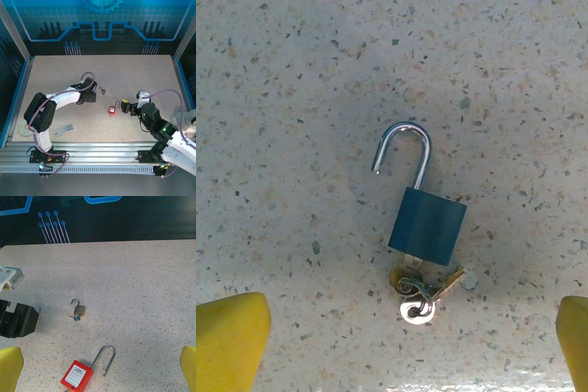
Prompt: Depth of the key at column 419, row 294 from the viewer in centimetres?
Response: 12.6

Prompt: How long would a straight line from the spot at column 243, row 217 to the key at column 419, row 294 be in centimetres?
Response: 8.1

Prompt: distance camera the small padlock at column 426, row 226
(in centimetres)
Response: 11.8

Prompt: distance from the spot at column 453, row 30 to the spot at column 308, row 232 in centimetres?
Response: 10.3

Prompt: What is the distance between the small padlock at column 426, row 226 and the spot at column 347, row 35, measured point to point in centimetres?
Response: 8.7

